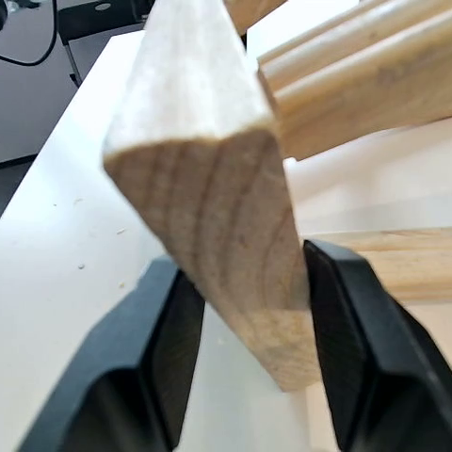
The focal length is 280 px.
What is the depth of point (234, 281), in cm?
7.2
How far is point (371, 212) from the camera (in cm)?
20.9
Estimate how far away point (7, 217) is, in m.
0.272
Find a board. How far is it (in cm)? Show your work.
Position in the image: (207, 188)
Endpoints: (138, 214), (286, 182)
Size in the image = sqrt((286 - 138)^2 + (214 - 182)^2) = 151 px
Real size ≈ 3.0 cm
Depth = focal length * real size / size in the image = 280 * 3.0 / 151 = 5.6 cm
